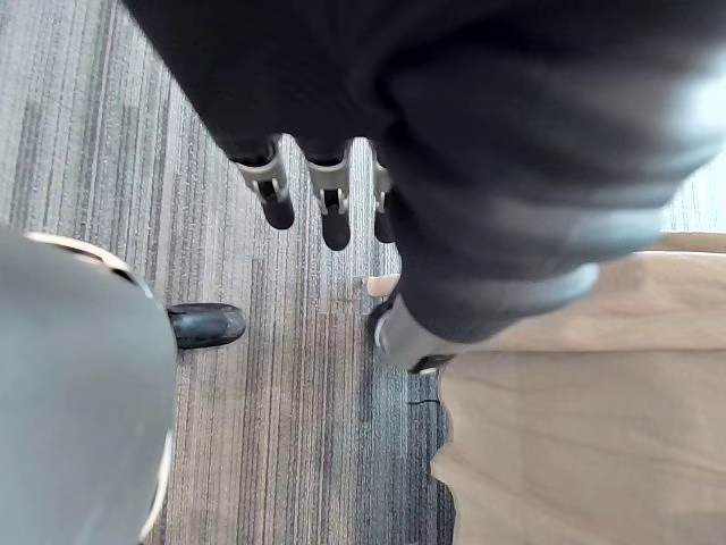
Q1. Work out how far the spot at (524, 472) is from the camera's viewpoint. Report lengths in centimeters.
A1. 35.2 centimeters

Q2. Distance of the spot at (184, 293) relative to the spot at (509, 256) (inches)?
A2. 21.7 inches

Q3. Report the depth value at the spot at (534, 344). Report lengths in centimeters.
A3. 33.3 centimeters

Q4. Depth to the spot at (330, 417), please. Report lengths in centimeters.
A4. 58.5 centimeters

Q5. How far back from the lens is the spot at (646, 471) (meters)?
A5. 0.264 meters

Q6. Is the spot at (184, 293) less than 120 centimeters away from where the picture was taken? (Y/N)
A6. Y

